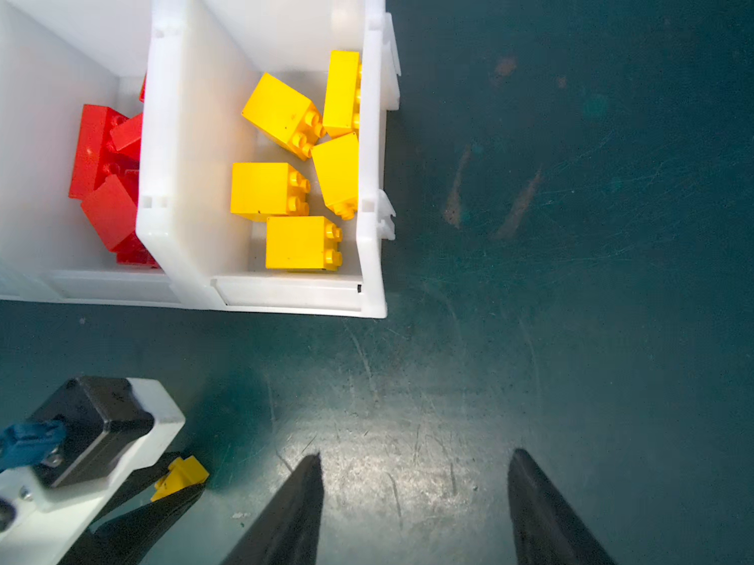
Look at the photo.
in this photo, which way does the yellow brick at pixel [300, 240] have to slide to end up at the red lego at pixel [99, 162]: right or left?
Left.

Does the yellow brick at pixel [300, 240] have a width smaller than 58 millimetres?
Yep.

